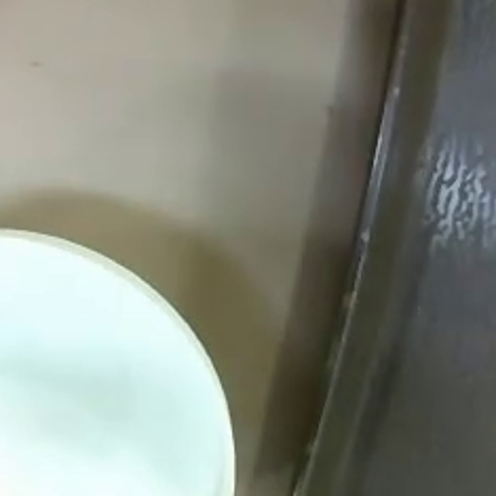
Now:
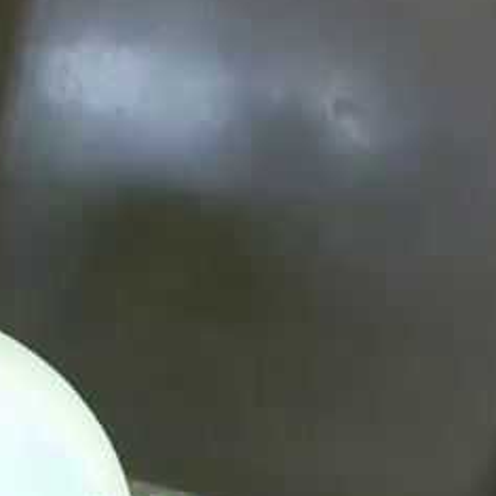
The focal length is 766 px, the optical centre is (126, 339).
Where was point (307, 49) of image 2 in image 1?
out of view
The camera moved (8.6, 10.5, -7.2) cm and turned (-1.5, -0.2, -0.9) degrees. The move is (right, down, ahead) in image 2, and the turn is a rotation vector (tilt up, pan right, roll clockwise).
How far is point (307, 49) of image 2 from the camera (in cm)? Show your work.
Same point in image 1: out of view, so can't triangulate
Depth ≈ 26.4 cm
